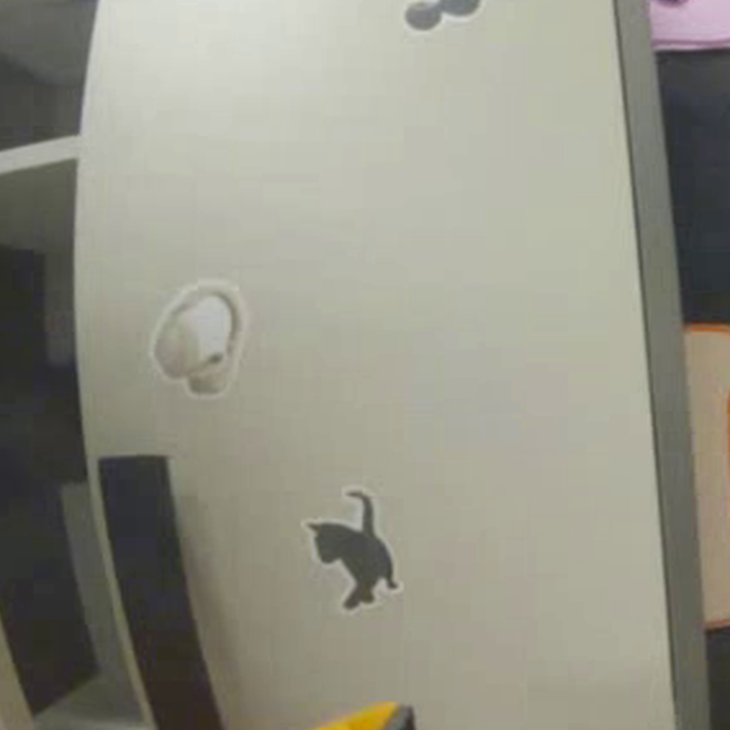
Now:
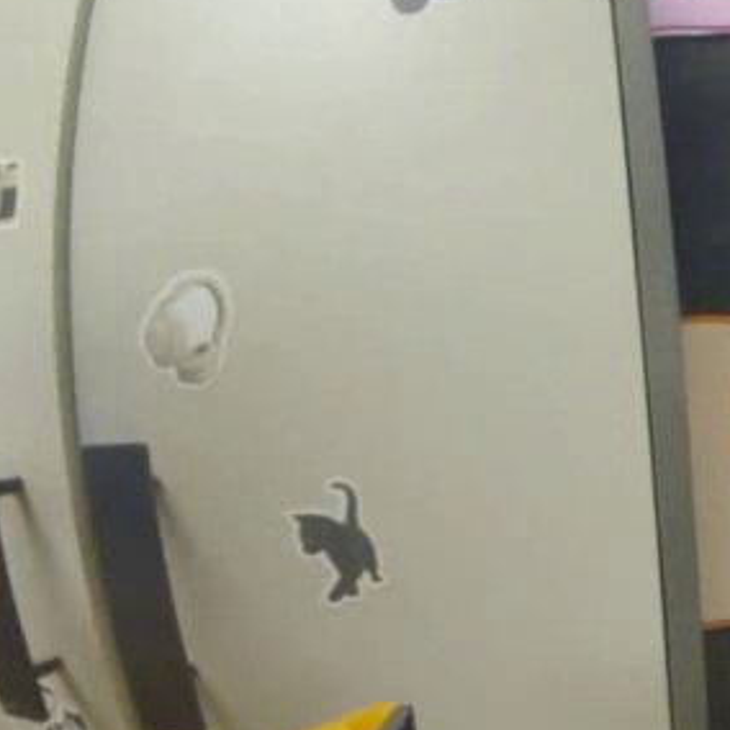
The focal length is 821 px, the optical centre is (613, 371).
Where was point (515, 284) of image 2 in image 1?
[524, 296]
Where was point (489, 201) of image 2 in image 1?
[499, 216]
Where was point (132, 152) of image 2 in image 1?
[145, 165]
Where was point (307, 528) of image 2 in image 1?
[323, 536]
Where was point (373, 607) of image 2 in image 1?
[389, 613]
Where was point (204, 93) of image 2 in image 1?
[217, 108]
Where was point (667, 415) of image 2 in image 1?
[671, 422]
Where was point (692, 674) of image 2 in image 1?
[696, 675]
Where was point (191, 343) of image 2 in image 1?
[204, 353]
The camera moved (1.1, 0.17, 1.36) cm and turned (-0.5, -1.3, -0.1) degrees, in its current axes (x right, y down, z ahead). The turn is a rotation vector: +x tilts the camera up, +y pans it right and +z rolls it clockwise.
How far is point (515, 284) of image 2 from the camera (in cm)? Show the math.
Same point in image 1: (524, 296)
Lens distortion: too large to triangulate
Depth by eye ≈ 35.3 cm
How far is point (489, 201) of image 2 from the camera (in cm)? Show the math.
Same point in image 1: (499, 216)
Lens distortion: too large to triangulate
Depth by eye ≈ 35.2 cm
